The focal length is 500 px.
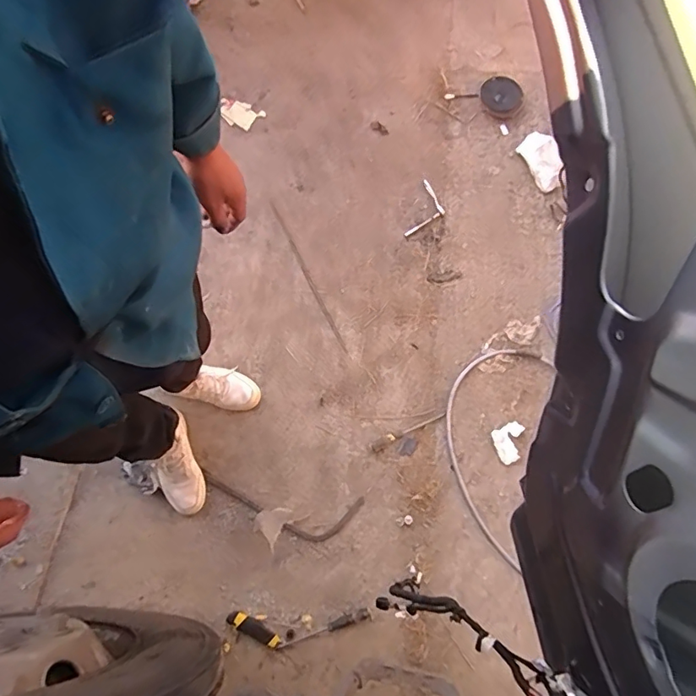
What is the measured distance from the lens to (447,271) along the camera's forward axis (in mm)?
1605

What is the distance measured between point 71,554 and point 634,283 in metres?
1.409

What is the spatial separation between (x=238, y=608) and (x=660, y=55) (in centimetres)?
138.1

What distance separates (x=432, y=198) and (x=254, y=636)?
140.7cm

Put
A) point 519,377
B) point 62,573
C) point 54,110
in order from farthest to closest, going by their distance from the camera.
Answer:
point 519,377 → point 62,573 → point 54,110

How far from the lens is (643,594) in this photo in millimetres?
347

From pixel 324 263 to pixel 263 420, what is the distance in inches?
20.77

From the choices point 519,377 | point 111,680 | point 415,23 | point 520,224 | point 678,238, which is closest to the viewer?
point 678,238

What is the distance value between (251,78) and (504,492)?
1.602 m

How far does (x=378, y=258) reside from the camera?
1.613 meters

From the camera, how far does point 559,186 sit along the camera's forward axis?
163.7cm

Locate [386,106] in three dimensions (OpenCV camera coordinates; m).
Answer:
(0.139, -0.874, 1.789)

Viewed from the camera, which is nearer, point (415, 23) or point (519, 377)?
point (519, 377)

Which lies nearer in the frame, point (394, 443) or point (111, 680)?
point (111, 680)

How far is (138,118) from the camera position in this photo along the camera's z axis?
26.4 cm

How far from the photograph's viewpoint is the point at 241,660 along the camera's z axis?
4.078 feet

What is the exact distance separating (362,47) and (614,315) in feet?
6.143

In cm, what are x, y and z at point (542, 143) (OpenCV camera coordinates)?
(65.5, -68.9, 166.7)

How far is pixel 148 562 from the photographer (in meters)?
1.290

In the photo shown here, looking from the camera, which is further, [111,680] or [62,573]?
[62,573]

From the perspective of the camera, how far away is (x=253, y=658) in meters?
1.256

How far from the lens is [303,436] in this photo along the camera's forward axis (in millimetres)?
1431

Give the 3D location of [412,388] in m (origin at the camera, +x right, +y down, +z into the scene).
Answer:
(0.195, 0.124, 1.497)
